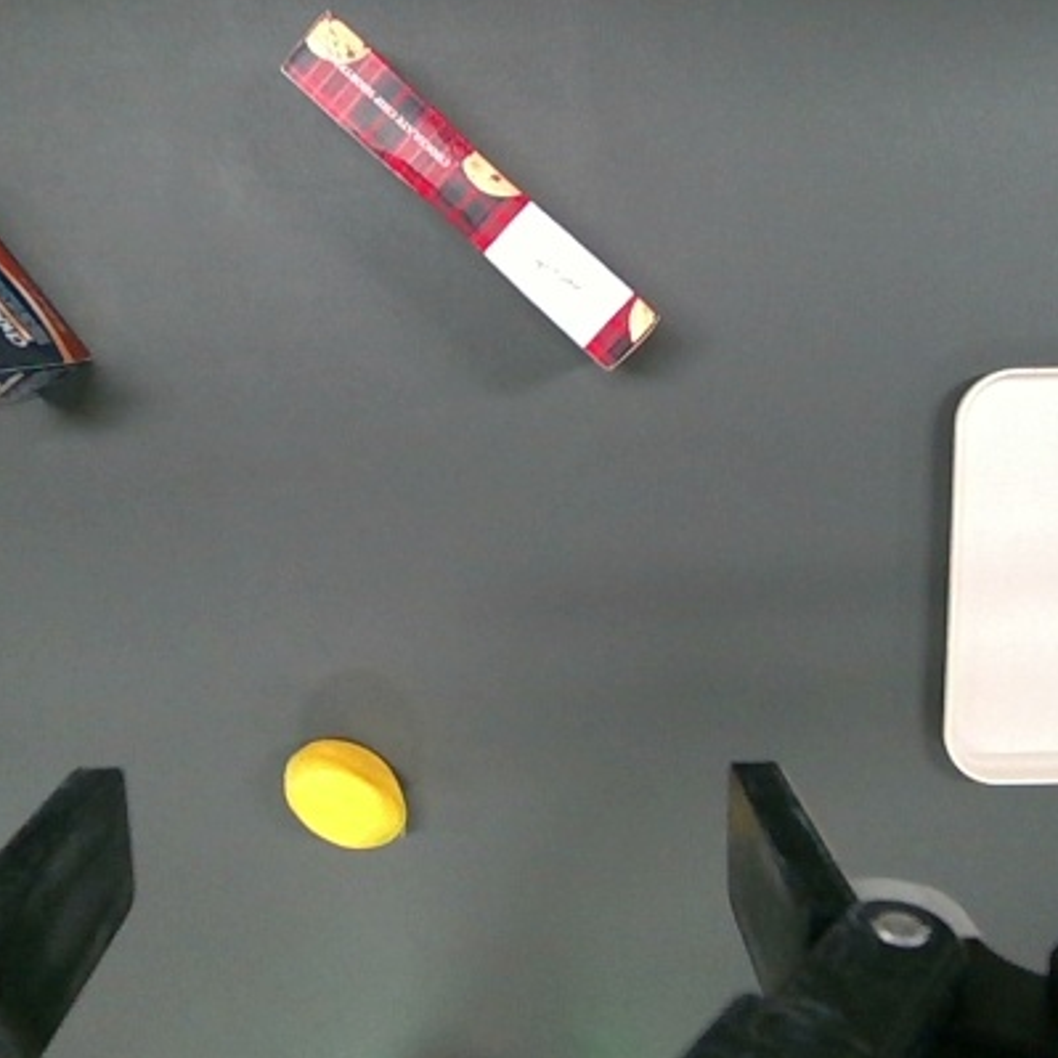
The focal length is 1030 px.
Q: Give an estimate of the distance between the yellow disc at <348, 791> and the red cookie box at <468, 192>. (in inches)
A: Roughly 14.4 inches.
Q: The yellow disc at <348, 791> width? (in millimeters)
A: 75 millimeters wide.
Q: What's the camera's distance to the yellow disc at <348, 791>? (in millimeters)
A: Depth: 631 millimeters.
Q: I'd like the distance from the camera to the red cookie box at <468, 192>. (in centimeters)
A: About 52.6 centimeters.
